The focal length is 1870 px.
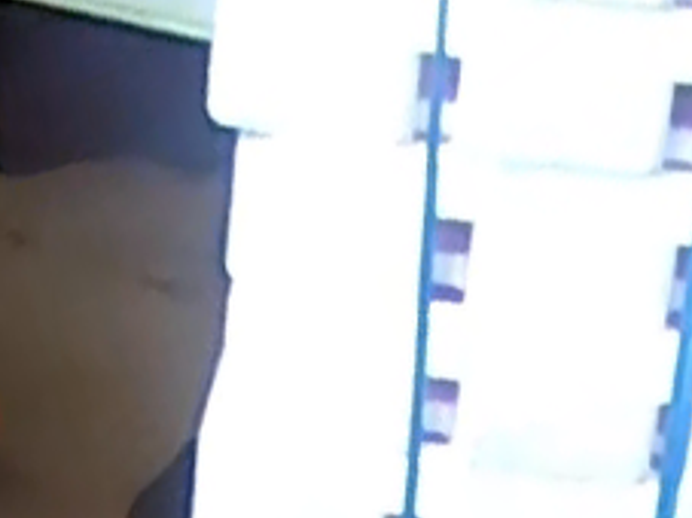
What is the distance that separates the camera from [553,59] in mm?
662

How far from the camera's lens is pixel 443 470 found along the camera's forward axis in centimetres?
71.2

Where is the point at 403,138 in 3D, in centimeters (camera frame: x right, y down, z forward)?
(2.1, -4.5, 69.8)

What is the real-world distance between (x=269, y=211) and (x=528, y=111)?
0.376ft

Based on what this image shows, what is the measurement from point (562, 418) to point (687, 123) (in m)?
0.118

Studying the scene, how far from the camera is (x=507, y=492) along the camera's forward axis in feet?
2.319

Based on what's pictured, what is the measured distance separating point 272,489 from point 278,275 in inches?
3.40

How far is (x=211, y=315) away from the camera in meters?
2.767

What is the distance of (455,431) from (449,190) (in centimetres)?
9.6

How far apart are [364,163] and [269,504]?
0.144m

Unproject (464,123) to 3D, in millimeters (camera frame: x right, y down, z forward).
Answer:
(42, -48, 663)

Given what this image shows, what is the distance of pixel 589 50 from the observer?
666 mm

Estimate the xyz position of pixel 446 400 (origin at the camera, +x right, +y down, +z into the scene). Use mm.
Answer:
(38, 54, 708)

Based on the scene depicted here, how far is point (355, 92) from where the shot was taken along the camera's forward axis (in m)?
0.703

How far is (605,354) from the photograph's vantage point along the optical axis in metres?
0.702

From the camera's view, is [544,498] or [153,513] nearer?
[544,498]

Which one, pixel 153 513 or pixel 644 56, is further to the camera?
pixel 153 513

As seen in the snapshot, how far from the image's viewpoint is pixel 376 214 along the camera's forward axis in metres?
0.724

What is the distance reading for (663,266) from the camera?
0.701m

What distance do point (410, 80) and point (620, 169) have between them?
0.083 meters
